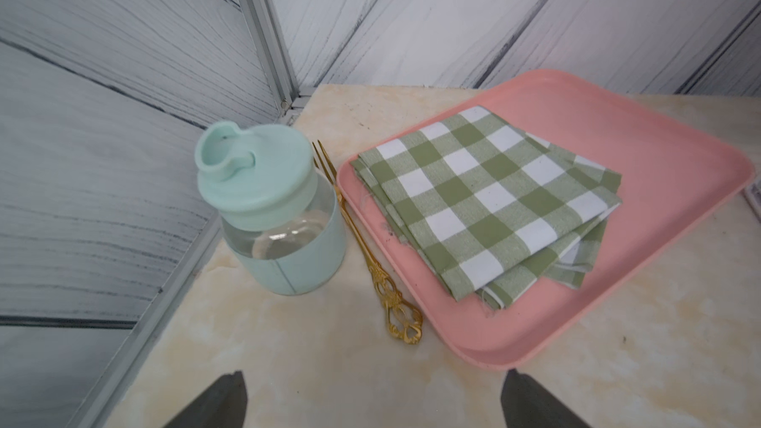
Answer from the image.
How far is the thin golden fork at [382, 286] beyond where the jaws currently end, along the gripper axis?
10.4 cm

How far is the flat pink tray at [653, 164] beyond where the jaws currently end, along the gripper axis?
18.5 cm

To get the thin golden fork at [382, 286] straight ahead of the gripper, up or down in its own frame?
down

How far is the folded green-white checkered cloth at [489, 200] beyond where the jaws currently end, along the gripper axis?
15.2 cm

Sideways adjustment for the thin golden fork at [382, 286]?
1.3 cm right

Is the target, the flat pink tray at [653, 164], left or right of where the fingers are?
right

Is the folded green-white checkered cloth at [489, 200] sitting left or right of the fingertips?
right

